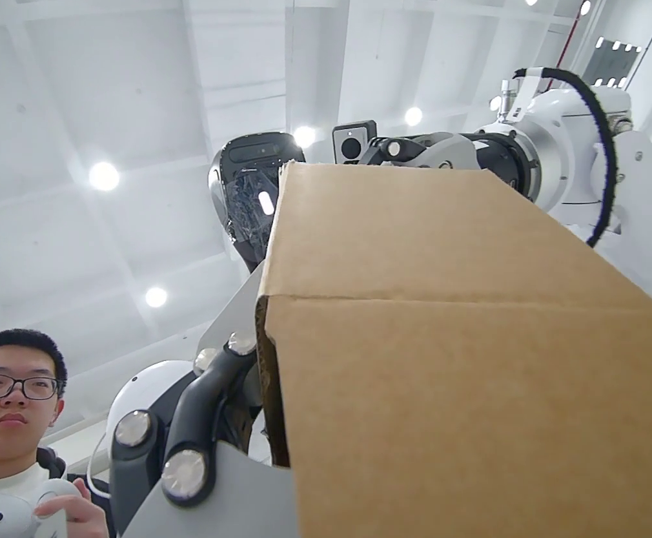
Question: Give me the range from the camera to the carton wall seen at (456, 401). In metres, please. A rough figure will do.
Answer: Roughly 0.05 m from the viewpoint.

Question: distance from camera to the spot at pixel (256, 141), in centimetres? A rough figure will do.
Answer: Close to 46 cm.

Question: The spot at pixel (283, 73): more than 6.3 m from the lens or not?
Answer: no

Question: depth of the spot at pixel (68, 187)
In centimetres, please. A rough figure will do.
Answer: 320 cm, roughly.

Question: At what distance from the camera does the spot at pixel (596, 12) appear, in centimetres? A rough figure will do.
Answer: Its depth is about 470 cm.

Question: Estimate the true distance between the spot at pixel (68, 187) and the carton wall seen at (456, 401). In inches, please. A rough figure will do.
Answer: About 173 in.

